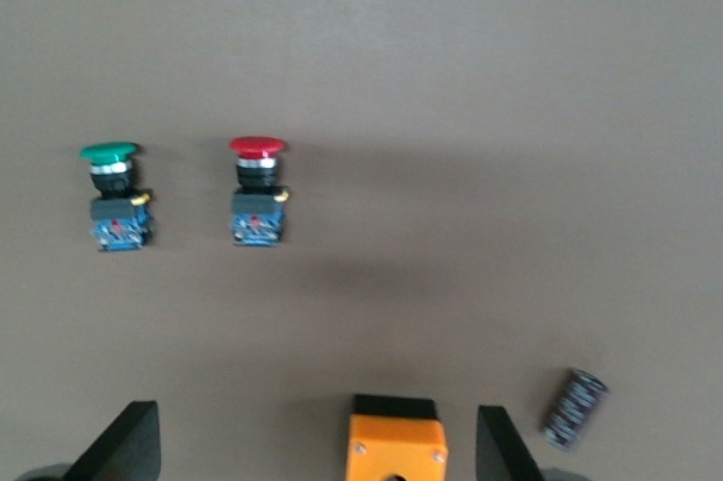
Q1. Suppose the red button at pixel <259, 185> gets towed away from the orange cube at pixel <395, 460>. Which side of the red button at pixel <259, 185> is at the back, right or left?
A1. right

Q2. Trading the positions of the orange cube at pixel <395, 460> and the red button at pixel <259, 185>, which of them, the red button at pixel <259, 185> or the orange cube at pixel <395, 460>, moves to the left?
A2. the orange cube

Q3. With y pointing up, when moving the mouse from the orange cube at pixel <395, 460> to the red button at pixel <259, 185>, is the vertical offset negative or positive?
A3. positive

